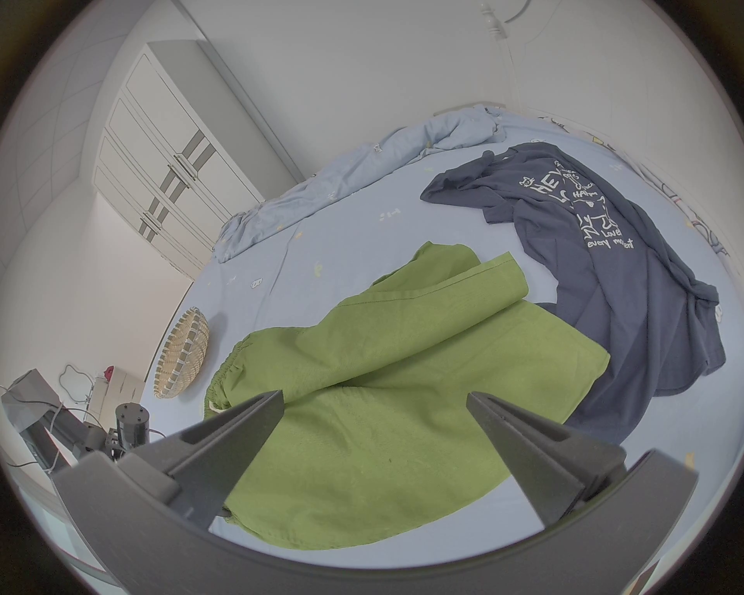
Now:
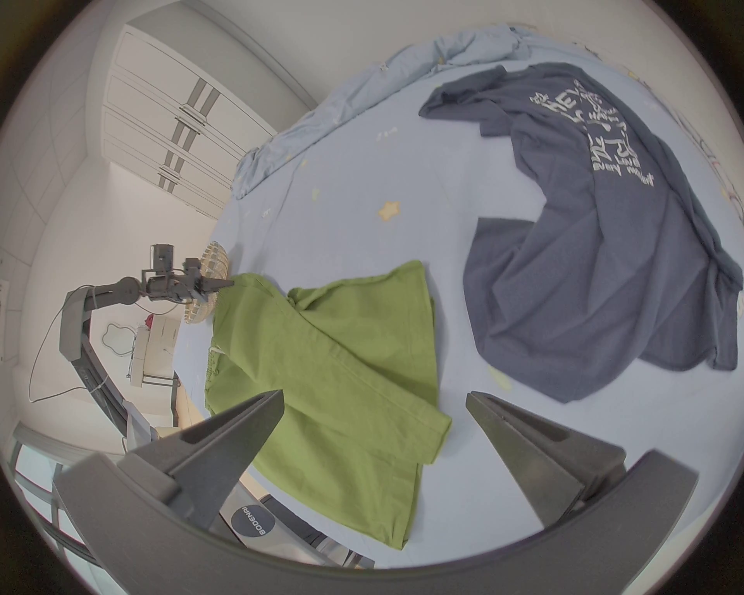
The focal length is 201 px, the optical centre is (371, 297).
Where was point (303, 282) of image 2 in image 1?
hidden
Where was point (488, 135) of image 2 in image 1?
[493, 222]
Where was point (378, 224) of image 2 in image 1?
hidden
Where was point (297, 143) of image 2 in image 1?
[290, 214]
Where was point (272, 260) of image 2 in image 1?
hidden
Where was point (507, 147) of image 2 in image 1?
[513, 233]
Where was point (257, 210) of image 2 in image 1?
[244, 278]
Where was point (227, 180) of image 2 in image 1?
[208, 240]
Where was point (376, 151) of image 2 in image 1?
[383, 232]
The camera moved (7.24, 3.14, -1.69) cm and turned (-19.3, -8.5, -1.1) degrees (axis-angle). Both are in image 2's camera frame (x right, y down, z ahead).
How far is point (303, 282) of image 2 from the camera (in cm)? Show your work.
In image 1: hidden, so can't triangulate
Depth by eye ≈ 31.5 cm
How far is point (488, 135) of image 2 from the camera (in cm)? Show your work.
In image 1: (493, 222)
Lens distortion: too large to triangulate
Depth by eye ≈ 21.9 cm
